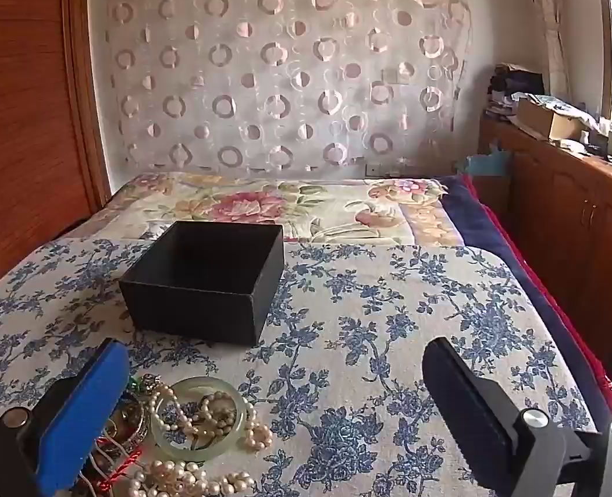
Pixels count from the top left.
Okay, how far behind the spot at (316, 441) does the spot at (567, 227) sit in meters? Answer in JSON. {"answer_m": 1.02}
Range to the spot at (346, 74) in meters? Answer in JSON. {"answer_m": 1.93}
What's the z-distance of the spot at (348, 129) from the camera in meters? Answer in JSON. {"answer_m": 2.09}
